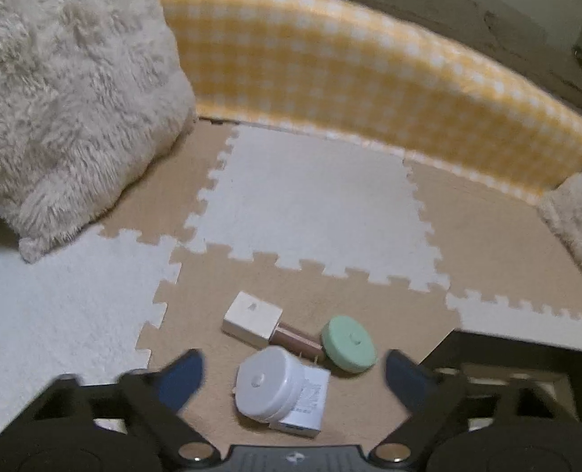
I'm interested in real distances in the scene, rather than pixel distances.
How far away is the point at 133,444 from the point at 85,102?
321 mm

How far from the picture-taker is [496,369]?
248 mm

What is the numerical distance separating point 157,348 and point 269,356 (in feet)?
0.315

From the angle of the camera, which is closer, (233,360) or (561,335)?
(233,360)

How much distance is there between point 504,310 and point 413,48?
376mm

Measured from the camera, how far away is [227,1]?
1.254ft

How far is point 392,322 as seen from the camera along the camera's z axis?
11.71 inches

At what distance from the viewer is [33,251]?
0.869 ft

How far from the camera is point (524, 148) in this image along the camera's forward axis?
484 mm

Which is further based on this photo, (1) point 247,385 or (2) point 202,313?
(2) point 202,313

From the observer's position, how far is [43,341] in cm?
21.5

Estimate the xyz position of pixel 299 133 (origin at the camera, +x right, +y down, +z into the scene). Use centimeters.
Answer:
(1.3, -17.4, 54.6)

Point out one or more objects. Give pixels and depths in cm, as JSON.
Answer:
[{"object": "white jar", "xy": [271, 382], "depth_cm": 19.7}]

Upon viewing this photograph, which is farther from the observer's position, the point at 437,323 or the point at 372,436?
the point at 437,323

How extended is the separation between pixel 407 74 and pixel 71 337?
52.0 centimetres

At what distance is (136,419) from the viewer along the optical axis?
0.070 metres

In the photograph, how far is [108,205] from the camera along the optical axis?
325 mm

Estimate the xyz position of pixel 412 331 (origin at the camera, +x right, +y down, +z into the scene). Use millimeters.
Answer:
(116, 89, 294)
